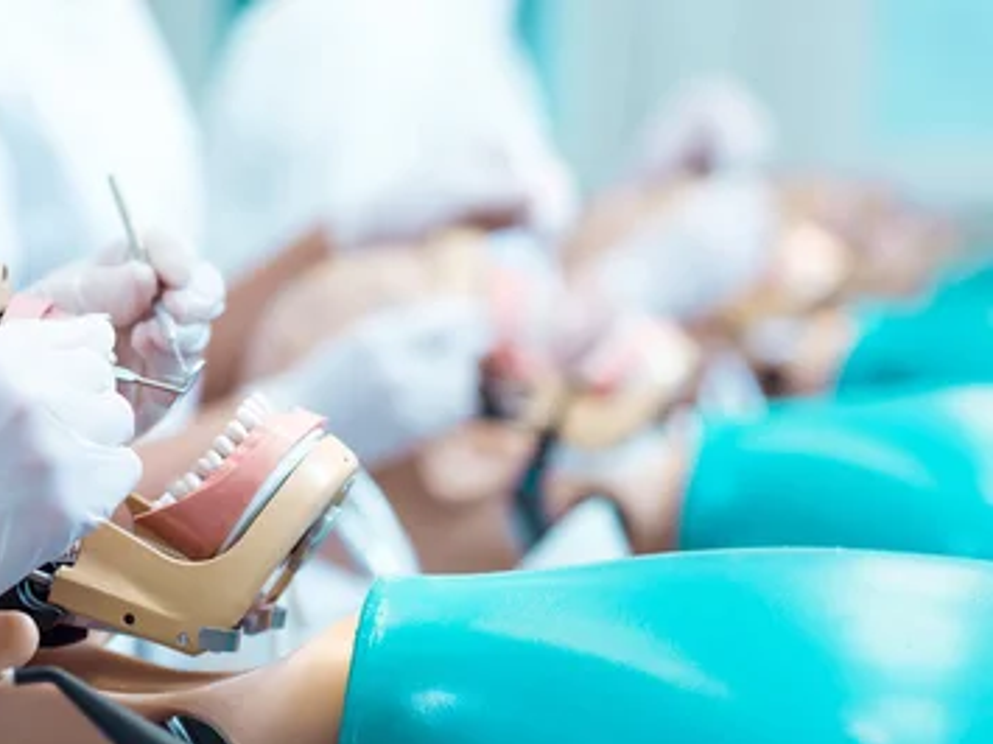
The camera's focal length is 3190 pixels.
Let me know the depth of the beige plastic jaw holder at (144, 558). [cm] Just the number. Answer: 106
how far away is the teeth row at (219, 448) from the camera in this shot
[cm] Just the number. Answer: 109
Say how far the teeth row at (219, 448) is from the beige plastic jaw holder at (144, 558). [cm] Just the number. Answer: 5
